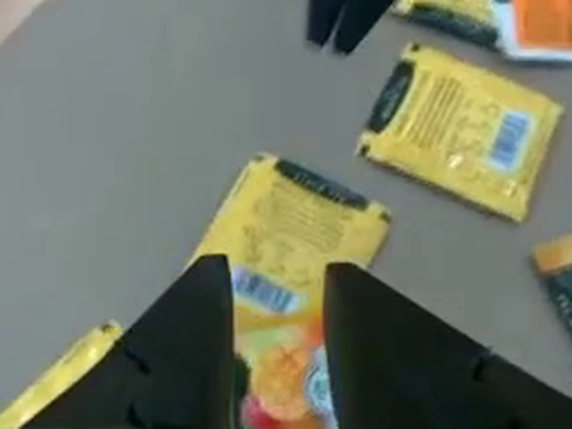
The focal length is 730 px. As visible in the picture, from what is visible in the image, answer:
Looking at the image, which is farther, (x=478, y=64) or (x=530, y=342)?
(x=478, y=64)

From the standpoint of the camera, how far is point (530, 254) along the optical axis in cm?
31.3

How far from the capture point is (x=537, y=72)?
348 millimetres

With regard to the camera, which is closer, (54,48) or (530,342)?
(530,342)

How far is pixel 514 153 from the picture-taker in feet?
1.074

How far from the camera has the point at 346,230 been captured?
312 millimetres

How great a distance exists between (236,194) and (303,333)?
66mm

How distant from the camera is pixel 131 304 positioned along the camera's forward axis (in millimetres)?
299

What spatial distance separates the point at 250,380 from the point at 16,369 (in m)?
0.094

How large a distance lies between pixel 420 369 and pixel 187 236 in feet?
0.796

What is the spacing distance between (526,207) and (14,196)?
0.223m

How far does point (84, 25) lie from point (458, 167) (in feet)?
0.630

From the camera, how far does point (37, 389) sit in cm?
28.1

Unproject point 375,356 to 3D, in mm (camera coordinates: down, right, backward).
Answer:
(15, 10, -83)

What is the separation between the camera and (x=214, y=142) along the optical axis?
32.8cm

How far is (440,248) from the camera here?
313mm

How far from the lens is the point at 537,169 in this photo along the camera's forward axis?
1.075 ft

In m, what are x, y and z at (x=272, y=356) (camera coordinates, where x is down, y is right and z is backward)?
(0.055, -0.006, -0.290)

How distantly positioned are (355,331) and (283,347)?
20.5 cm

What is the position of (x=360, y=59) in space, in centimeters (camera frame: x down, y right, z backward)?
(-7.4, 3.5, -34.7)
